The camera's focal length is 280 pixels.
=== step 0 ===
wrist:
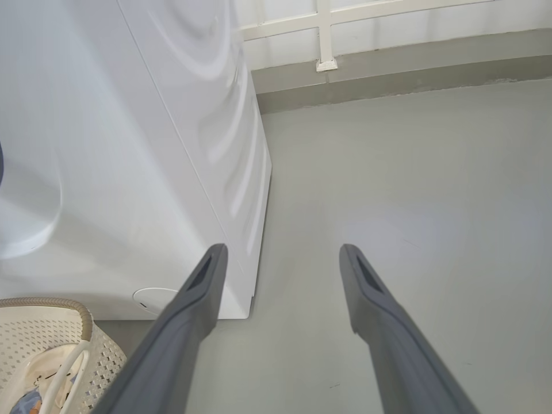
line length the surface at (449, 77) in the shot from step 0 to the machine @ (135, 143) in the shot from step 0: 88.7cm.
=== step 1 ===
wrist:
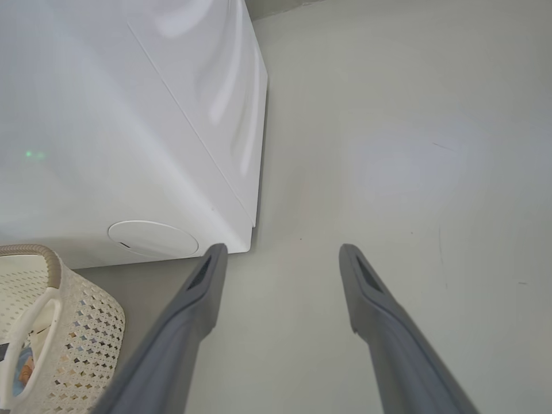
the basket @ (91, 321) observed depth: 31.2cm.
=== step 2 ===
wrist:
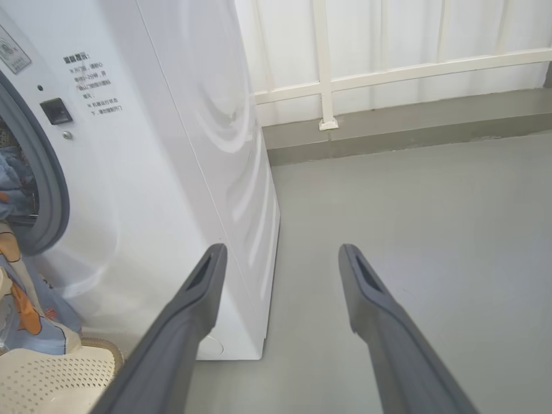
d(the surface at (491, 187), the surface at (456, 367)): 49.8cm.
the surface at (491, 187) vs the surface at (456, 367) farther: The surface at (491, 187).
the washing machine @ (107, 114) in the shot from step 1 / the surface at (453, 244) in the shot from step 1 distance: 35.4cm.
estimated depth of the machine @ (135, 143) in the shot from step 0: 20.9cm.
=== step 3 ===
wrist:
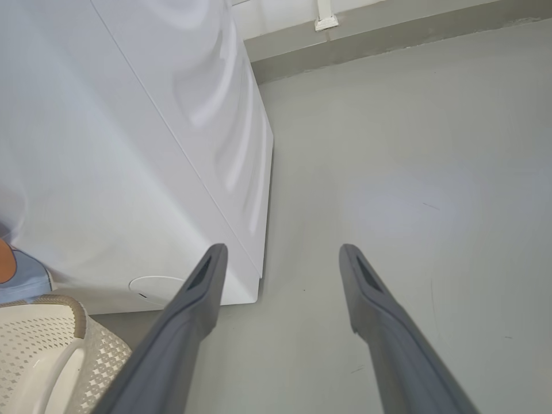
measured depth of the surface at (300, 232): 47.6cm.
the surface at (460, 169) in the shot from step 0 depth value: 58.2cm.
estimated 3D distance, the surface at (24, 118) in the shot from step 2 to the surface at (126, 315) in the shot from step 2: 28.9cm.
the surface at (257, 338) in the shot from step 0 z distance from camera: 42.6cm.
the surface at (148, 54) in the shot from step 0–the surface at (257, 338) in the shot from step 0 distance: 39.2cm.
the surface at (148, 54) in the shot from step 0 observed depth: 21.2cm.
